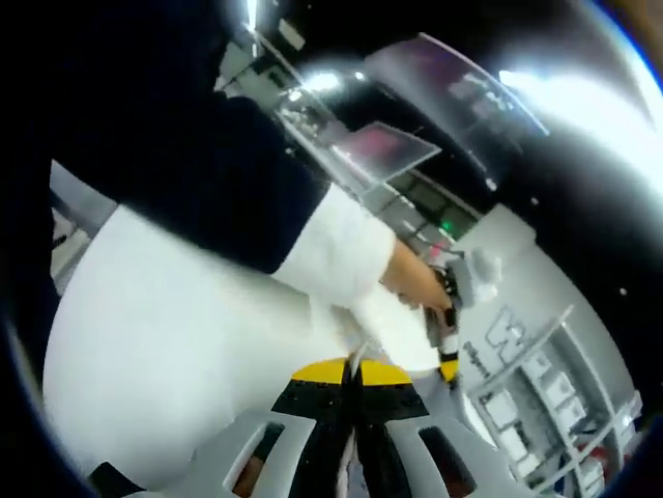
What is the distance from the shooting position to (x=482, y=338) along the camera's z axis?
2102mm

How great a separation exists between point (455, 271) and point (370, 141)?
514 millimetres

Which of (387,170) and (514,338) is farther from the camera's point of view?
(514,338)

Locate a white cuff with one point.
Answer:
(337, 254)

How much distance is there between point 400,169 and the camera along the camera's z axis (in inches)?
18.78

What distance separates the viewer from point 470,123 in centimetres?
44.7

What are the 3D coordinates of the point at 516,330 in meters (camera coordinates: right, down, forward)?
(2.003, 0.853, 1.896)

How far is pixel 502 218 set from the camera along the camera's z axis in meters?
2.366

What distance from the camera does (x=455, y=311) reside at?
250 mm

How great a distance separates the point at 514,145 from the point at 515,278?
96.87 inches

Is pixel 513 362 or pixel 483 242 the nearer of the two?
pixel 513 362

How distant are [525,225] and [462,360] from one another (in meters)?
1.905

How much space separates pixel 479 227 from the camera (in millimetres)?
2511

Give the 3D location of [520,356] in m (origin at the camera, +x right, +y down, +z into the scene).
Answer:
(2.008, 1.132, 1.729)

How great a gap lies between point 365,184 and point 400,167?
0.095 m

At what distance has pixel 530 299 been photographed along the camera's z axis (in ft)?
6.323

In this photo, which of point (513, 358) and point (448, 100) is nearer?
point (448, 100)

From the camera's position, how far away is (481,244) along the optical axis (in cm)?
242.0
